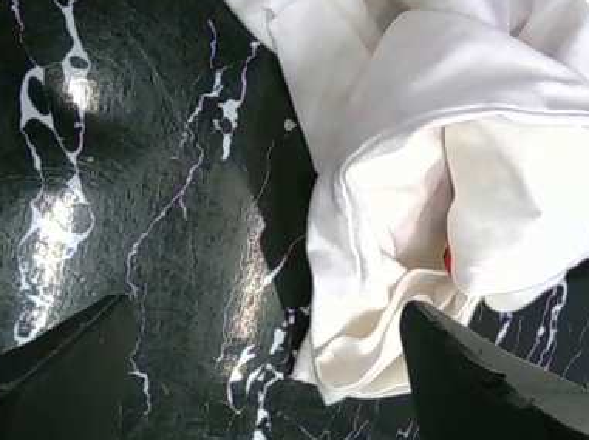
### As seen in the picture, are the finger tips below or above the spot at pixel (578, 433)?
Above.

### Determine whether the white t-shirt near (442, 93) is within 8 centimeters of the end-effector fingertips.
No.

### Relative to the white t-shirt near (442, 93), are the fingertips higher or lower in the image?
Lower.

